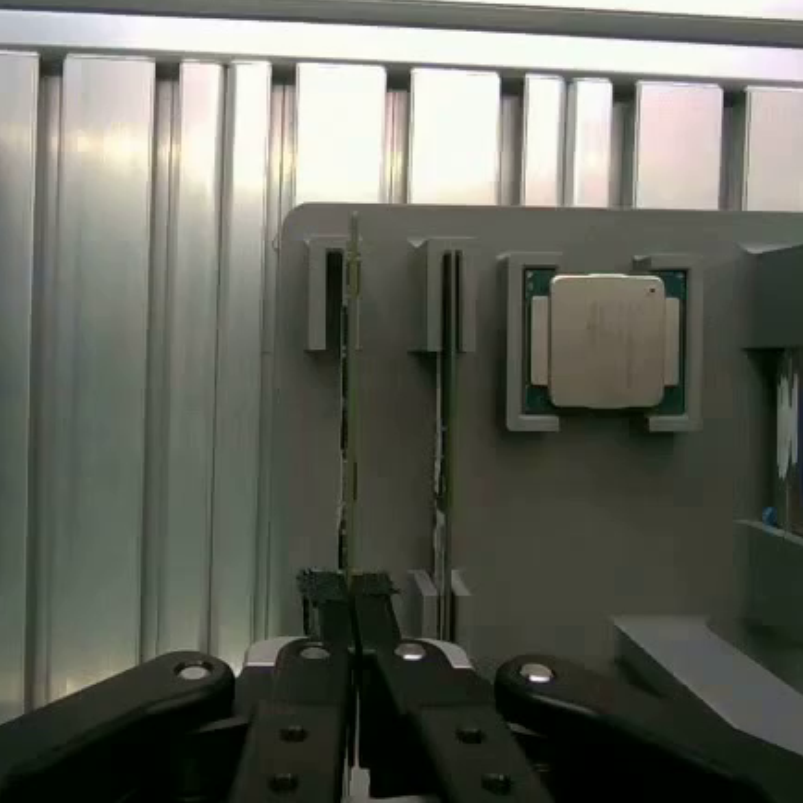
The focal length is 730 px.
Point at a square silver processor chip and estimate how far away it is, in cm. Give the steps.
Pixel: (607, 321)
Opposite edges: (606, 408), (609, 275)
Apparent size = √((609 − 606)² + (408 − 275)²) = 133 px
True size ≈ 4.3 cm
Depth = focal length × true size / apparent size = 730 × 4.3 / 133 = 23.6 cm
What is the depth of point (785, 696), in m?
0.20
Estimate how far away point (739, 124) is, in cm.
25.9
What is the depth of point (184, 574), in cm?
25.3
